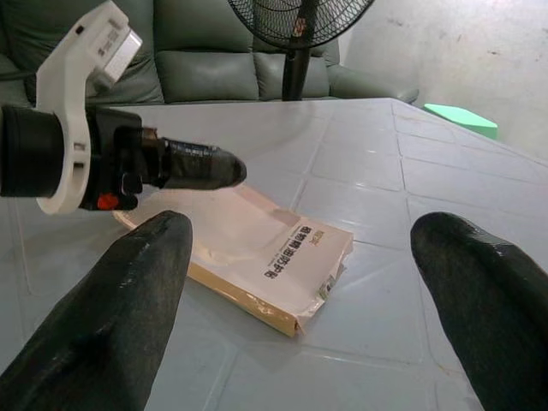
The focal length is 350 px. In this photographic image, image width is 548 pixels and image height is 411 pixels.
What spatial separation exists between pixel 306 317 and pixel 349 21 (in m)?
0.65

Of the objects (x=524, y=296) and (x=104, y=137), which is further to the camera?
(x=104, y=137)

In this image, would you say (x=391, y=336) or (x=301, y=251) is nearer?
(x=391, y=336)

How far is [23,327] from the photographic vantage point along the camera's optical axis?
0.579 feet

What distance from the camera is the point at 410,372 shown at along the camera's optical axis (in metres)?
0.19

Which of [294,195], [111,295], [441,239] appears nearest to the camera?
[111,295]

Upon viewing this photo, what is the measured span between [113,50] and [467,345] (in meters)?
0.22

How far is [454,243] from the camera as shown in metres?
0.08

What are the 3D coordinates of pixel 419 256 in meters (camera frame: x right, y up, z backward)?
(0.042, -0.016, -0.100)

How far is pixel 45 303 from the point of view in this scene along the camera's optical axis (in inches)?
7.50

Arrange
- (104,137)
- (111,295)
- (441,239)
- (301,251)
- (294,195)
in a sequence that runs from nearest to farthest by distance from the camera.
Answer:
(111,295)
(441,239)
(104,137)
(301,251)
(294,195)

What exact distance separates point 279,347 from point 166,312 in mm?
129

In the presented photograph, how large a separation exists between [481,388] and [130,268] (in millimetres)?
77

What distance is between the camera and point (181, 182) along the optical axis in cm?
23.8

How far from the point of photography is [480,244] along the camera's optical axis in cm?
7.5

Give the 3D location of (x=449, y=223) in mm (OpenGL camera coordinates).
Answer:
(45, -6, -89)

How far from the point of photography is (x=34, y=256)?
0.22m

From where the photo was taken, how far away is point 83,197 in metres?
0.20

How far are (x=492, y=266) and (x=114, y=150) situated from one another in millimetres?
195

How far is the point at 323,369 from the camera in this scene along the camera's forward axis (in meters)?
0.19

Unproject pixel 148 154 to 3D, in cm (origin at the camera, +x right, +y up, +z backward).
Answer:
(-7.6, 2.9, -21.3)

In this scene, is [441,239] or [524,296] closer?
[524,296]

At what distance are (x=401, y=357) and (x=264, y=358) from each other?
82mm
